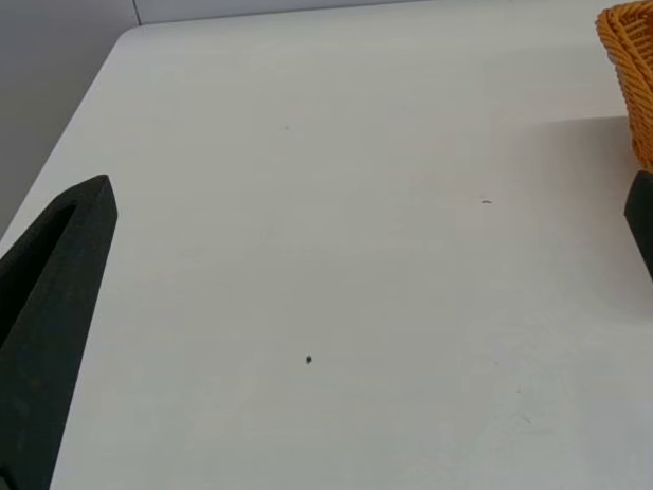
What is the distance between the camera and pixel (473, 312)?
38.5 centimeters.

What's the depth to pixel (397, 485)?
31.3 centimeters.

distance from camera to pixel (3, 91)?
78.9 centimeters.

